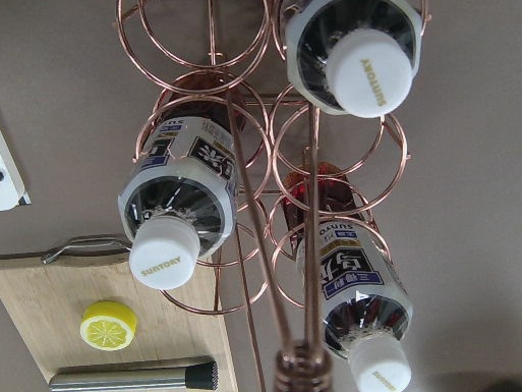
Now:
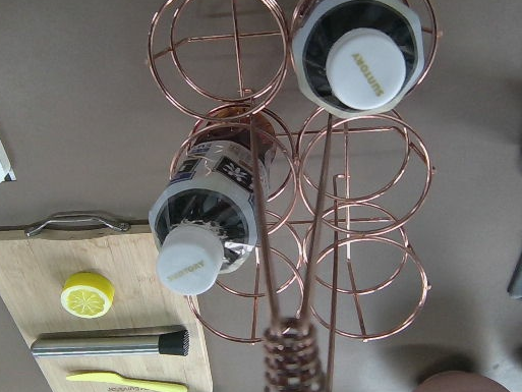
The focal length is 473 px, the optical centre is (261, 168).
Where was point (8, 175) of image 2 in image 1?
[22, 198]
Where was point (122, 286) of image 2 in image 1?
[145, 315]
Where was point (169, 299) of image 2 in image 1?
[196, 329]
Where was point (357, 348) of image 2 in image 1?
hidden
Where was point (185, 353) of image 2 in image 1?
[214, 387]
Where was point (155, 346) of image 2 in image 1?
[181, 380]
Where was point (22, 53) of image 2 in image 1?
[35, 66]
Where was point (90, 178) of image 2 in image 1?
[109, 199]
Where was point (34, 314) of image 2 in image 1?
[52, 347]
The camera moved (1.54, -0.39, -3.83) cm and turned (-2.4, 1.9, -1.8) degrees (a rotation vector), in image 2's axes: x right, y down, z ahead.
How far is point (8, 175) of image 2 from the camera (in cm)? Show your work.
Same point in image 1: (22, 198)
Lens distortion: small
Without the rotation = (22, 198) rotated by (2.4, -1.9, 1.8) degrees = (2, 171)
Shift in x = 2 - 8 = -6 px, too small to triangulate
Depth: about 48.3 cm
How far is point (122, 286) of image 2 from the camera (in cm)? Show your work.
Same point in image 1: (145, 315)
Lens distortion: small
Without the rotation = (145, 315) rotated by (2.4, -1.9, 1.8) degrees = (125, 291)
Shift in y = 291 - 286 = 5 px, too small to triangulate
Depth: about 56.4 cm
